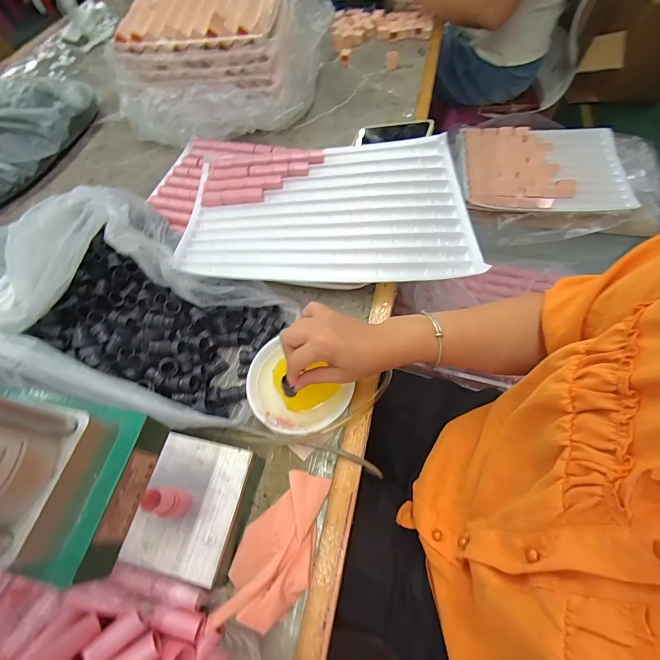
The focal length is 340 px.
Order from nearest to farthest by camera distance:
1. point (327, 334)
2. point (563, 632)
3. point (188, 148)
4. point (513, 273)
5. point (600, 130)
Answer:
1. point (563, 632)
2. point (327, 334)
3. point (188, 148)
4. point (513, 273)
5. point (600, 130)

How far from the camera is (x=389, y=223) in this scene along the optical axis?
544 millimetres

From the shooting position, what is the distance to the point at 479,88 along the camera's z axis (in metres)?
1.05

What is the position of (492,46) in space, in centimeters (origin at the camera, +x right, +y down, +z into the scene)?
(46.5, -81.0, 97.5)

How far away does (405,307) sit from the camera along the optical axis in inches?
30.63

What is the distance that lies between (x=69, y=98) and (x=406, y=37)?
0.86m

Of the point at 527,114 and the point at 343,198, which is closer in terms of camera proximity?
the point at 343,198

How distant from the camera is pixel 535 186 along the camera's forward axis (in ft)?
2.82

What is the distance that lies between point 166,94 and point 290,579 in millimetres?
854

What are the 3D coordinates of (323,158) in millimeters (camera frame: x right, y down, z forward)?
(-12, -313, 621)

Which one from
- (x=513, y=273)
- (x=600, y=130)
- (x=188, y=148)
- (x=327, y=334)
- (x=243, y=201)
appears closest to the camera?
(x=327, y=334)

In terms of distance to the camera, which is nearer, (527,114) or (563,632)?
(563,632)

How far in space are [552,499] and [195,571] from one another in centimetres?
31.0

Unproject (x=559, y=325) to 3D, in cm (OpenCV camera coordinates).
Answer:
(21.7, -0.4, 32.3)

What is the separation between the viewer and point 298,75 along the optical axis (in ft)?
2.38

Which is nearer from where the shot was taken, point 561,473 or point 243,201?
point 561,473

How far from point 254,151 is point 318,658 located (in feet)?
2.46

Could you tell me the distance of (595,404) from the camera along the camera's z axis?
21.9 centimetres

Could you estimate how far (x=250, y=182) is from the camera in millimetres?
586

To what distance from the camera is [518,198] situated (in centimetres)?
85.1

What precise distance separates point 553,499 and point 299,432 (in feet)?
0.82

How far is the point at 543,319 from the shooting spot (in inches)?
13.36

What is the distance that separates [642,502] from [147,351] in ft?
1.49
